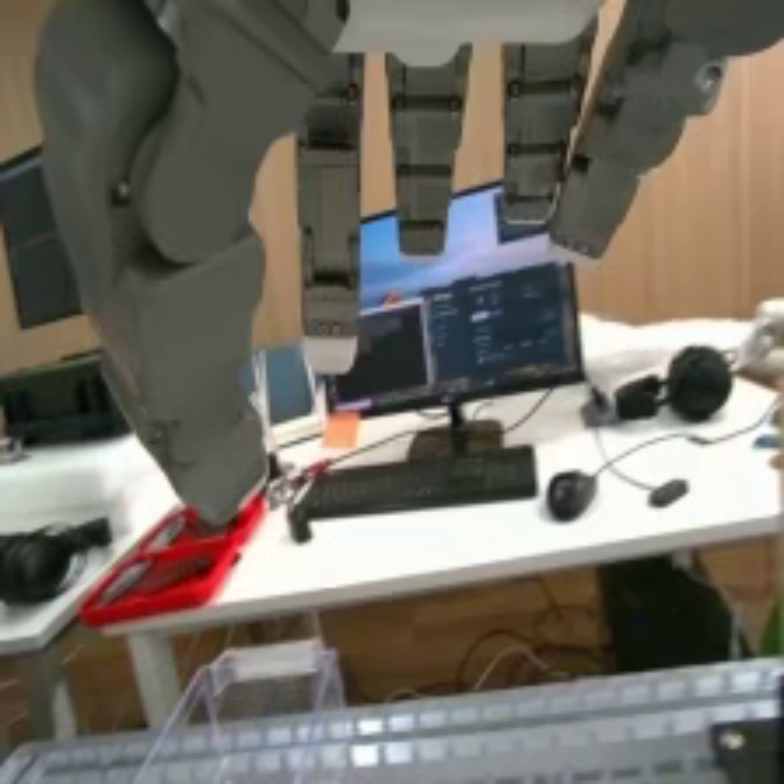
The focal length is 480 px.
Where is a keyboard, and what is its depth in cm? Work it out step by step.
Location: (495, 474)
Endpoints: (291, 511), (532, 465)
Apparent size = sqrt((532 - 291)**2 + (511 - 465)**2) = 245 px
Real size ~ 41.9 cm
Depth = focal length * real size / apparent size = 480 * 41.9 / 245 = 82.1 cm
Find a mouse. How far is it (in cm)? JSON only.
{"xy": [568, 495], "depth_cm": 69.4}
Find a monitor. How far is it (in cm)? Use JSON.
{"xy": [495, 313], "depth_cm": 96.1}
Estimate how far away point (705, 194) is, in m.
2.264
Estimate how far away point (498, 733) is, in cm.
33.6
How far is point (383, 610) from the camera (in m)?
2.003
